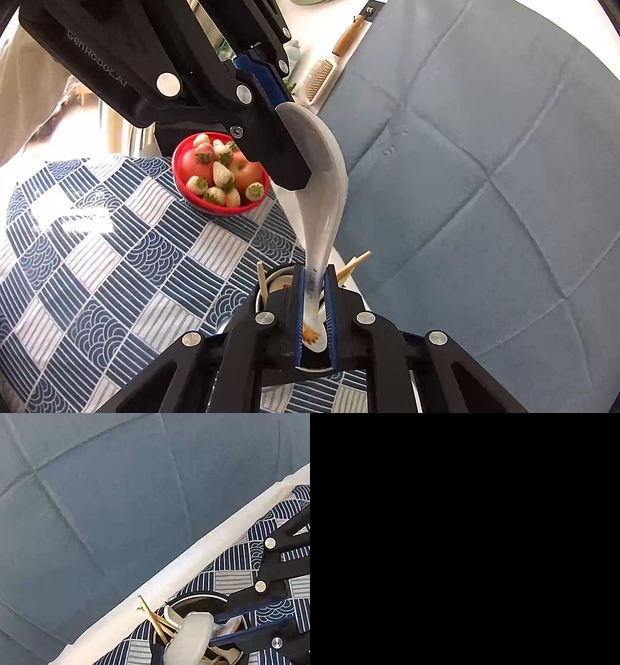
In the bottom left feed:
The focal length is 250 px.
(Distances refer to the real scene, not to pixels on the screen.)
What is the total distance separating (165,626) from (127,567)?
21.7 centimetres

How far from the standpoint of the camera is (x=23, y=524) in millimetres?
308

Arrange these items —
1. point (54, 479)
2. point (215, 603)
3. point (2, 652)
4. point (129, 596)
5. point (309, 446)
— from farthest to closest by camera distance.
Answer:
point (309, 446), point (129, 596), point (2, 652), point (54, 479), point (215, 603)

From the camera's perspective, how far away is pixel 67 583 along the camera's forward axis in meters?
0.391

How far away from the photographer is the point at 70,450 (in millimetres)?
309

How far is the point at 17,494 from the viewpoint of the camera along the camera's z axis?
0.287 m

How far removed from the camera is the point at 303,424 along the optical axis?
61.7 centimetres

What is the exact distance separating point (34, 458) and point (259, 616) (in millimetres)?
428

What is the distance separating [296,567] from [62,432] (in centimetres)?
30.7

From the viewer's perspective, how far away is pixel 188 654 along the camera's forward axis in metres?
0.100

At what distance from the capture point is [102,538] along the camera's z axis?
397mm

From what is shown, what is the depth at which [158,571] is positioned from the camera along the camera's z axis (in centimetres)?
51.9

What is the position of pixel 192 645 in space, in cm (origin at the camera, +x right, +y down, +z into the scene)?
(1.7, 4.9, 10.5)

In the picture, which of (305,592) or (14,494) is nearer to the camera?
(14,494)

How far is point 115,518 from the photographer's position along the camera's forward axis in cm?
39.7

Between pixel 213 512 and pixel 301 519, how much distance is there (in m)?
0.408

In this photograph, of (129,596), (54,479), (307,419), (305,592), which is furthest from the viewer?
(307,419)

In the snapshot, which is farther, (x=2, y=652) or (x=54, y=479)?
(x=2, y=652)

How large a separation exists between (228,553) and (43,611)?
383mm

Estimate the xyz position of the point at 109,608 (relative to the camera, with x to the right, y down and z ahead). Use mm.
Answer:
(-93, 138, 477)

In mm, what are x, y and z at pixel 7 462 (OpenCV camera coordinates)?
(-185, -106, 262)

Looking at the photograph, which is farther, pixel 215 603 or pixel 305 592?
pixel 305 592

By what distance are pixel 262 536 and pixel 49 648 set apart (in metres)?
0.505
